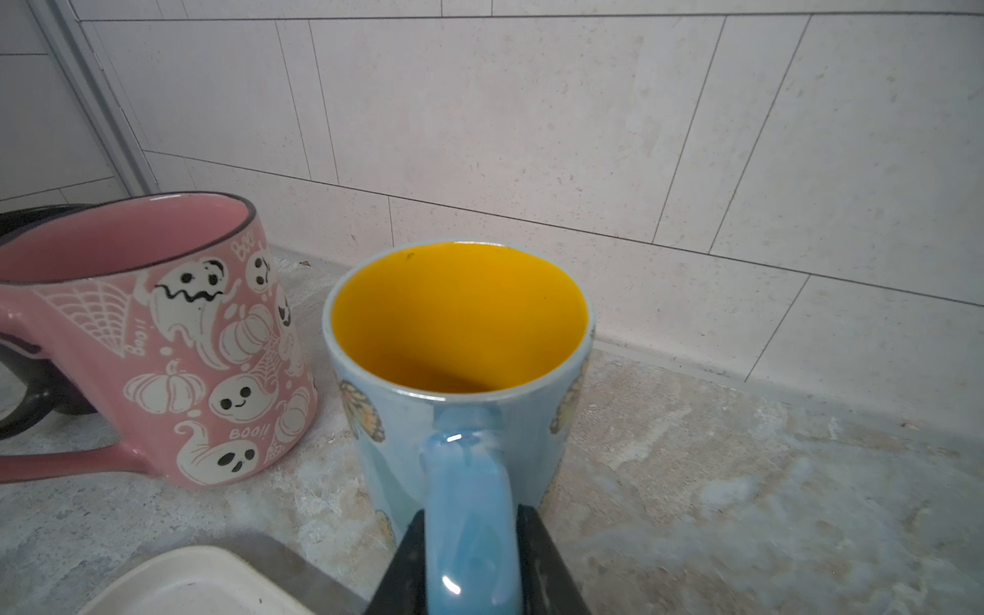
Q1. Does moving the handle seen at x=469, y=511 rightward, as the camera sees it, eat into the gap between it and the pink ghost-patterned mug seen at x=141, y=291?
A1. no

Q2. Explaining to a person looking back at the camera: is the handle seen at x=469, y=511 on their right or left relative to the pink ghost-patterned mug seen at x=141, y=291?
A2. left

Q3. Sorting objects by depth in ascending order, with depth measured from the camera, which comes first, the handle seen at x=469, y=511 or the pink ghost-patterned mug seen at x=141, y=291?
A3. the handle

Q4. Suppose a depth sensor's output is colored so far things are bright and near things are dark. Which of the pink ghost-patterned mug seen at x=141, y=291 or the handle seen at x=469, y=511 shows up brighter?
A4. the pink ghost-patterned mug

